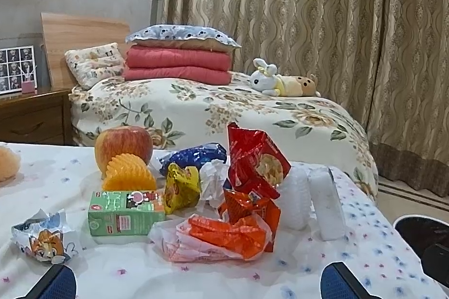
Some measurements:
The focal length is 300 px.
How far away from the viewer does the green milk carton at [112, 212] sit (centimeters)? 30.4 centimeters
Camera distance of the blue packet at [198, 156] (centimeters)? 45.2 centimeters
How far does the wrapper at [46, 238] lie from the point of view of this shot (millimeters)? 246 millimeters
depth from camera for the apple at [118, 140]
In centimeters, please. 41.3 centimeters
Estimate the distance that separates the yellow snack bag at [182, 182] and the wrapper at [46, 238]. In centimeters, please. 17.9 centimeters
